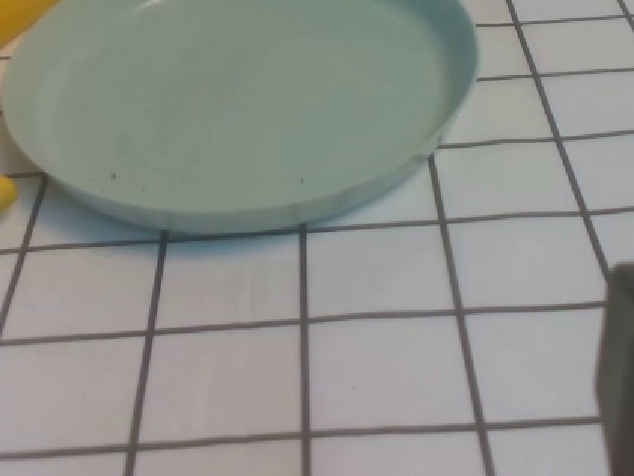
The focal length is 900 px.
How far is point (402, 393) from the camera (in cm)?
26.2
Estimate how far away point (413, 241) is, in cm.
30.7
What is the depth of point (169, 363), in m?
0.271
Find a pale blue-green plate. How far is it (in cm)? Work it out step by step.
Pixel: (246, 85)
Endpoints: (3, 97), (475, 74)
Size in pixels = √((475 − 3)² + (97 − 74)²) = 473 px
Physical size ≈ 18.1 cm
Depth = focal length × physical size ÷ size in pixels = 900 × 18.1 ÷ 473 = 34.4 cm
